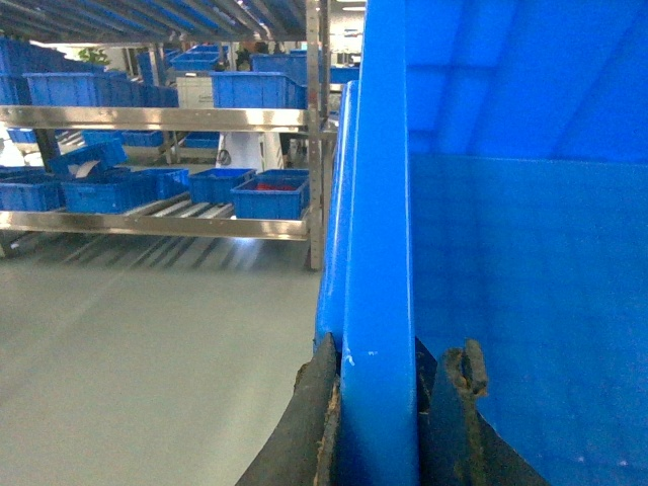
### What is the distance between pixel (414, 414) and pixel (600, 64), measured point to point? Report lengths in cm.
25.1

### distance from camera to pixel (581, 119)? Report lengths in cm.
27.5

### What distance separates pixel (549, 433) from the camera? Report lengths in cm.
22.2

### Which object has the greater depth, pixel (414, 414) or pixel (600, 64)?
pixel (600, 64)

